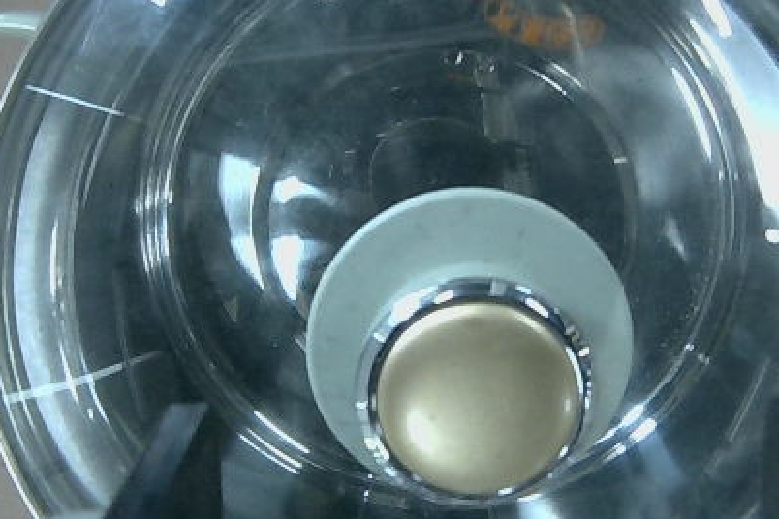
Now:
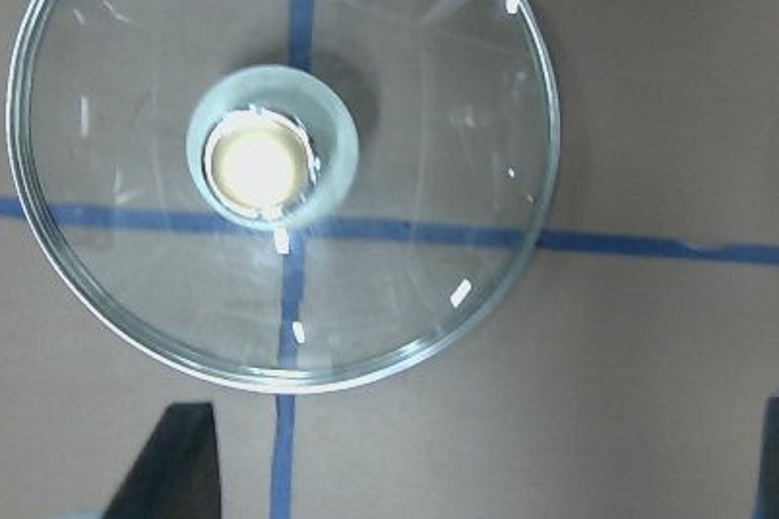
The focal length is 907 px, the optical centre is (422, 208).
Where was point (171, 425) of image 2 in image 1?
on the gripper
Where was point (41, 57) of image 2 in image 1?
out of view
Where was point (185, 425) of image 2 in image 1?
on the gripper
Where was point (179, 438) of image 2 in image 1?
on the gripper
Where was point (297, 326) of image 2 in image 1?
out of view
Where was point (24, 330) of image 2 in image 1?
out of view
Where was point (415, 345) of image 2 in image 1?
out of view
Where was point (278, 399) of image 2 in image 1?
out of view
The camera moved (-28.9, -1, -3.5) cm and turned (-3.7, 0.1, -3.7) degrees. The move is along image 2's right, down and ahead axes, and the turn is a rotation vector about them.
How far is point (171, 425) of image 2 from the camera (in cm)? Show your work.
In image 1: it moves with the camera, so can't triangulate
Estimated depth ~ 13.5 cm
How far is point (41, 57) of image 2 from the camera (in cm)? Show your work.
In image 1: out of view, so can't triangulate
Estimated depth ~ 38.2 cm
